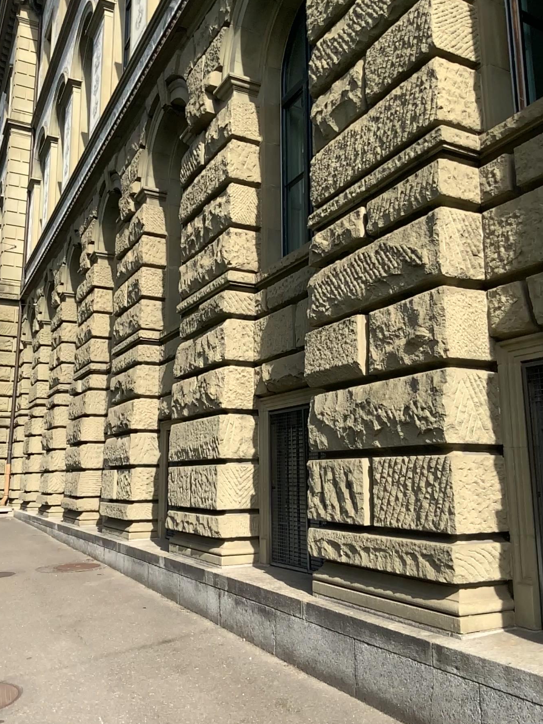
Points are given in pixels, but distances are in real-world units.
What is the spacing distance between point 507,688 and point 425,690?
0.63 m

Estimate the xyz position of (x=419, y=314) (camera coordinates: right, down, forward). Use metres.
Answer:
(0.94, -0.30, 4.11)

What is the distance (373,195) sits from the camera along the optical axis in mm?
4650

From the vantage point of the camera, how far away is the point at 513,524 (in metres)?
3.84

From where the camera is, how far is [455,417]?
3.80m

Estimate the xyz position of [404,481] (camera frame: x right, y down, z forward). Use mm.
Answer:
(835, 752, 4086)

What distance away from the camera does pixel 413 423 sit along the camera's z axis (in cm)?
400

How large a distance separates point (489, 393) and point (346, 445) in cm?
109

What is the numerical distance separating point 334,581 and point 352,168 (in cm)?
304

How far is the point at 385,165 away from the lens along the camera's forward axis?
458 centimetres

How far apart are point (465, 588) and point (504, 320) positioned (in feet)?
5.20

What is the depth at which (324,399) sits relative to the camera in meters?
4.87

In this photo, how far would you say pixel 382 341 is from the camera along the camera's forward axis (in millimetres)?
4372

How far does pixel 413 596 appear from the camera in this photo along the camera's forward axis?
392 cm

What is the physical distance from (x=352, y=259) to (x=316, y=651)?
277cm

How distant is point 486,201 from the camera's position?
3.99 metres

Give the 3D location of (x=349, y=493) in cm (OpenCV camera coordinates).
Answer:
(55, 93, 457)

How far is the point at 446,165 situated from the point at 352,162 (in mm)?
916
